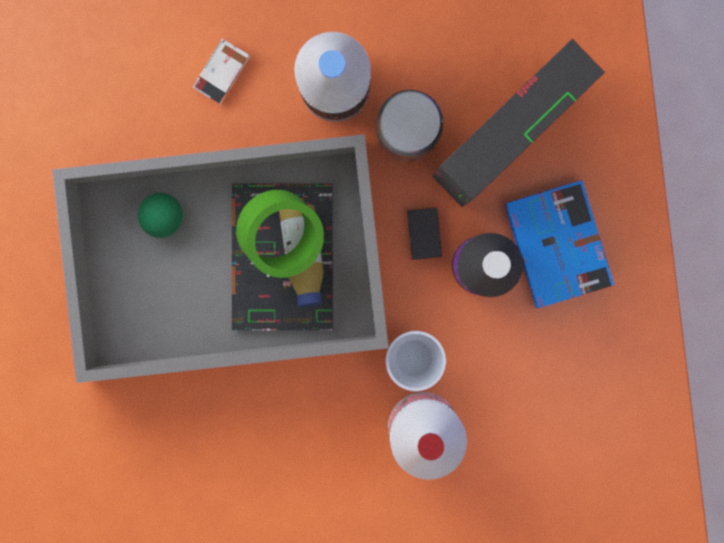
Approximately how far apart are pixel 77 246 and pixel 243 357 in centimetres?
25.3

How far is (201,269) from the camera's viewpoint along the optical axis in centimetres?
269.0

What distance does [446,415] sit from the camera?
2447 mm

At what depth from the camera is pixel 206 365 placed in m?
2.573

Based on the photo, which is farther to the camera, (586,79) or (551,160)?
(551,160)

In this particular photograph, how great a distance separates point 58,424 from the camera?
106.03 inches

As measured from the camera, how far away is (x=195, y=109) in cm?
269.3

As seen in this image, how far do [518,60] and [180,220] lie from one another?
1.547 ft

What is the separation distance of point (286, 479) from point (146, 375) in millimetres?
246

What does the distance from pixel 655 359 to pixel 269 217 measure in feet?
1.707

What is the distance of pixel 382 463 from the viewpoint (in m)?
2.693

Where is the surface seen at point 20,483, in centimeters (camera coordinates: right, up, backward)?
(-43.2, -26.8, -269.3)

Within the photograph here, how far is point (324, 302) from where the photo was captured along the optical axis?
105.47 inches

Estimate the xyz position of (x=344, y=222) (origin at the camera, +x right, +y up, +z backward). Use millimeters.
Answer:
(-22, 62, -2690)

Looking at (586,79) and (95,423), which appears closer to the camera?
(586,79)

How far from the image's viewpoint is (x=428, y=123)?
254.1 cm

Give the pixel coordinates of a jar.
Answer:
(409,125)

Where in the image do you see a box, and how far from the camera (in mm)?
(518, 123), 2423 mm
